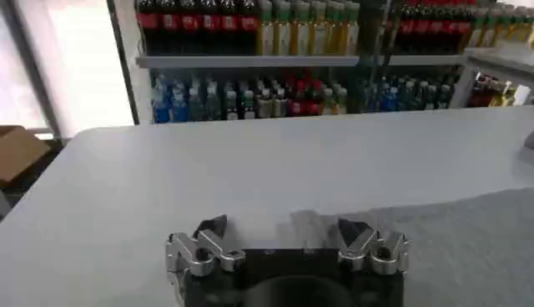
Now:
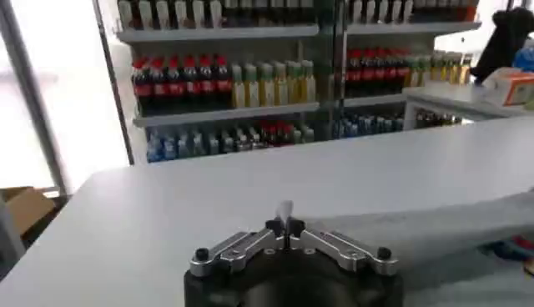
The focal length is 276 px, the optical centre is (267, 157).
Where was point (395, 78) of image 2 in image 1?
[453, 34]
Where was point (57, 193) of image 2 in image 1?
[50, 135]
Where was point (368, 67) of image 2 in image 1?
[423, 18]
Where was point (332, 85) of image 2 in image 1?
[381, 37]
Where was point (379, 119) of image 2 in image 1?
[422, 84]
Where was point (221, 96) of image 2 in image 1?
[244, 37]
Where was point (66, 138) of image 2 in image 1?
[58, 73]
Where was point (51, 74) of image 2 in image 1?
out of view
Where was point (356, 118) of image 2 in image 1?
[395, 80]
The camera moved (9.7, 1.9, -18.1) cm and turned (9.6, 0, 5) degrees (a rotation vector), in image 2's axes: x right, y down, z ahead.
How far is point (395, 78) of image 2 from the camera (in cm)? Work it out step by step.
In image 1: (453, 34)
Lens distortion: small
Corrected for the turn = (453, 34) rotated by (-9.6, 0, -5) degrees = (433, 72)
Parallax in x = 433 - 395 = 38 px
Pixels from centre = 433 - 267 = 166 px
Depth = (focal length * move right - pixels from centre * move ahead) / parallax = (276 * 9.7 - 166 * (-18.1)) / 38 = (2677.2 - (-3004.6)) / 38 = 5681.8 / 38 = 149.5 cm
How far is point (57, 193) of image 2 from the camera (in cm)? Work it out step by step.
In image 1: (50, 135)
Lens distortion: small
Corrected for the turn = (50, 135) rotated by (-9.6, 0, -5) degrees = (50, 200)
Parallax in x = 50 - 57 = -7 px, too small to triangulate
Depth: about 184.7 cm
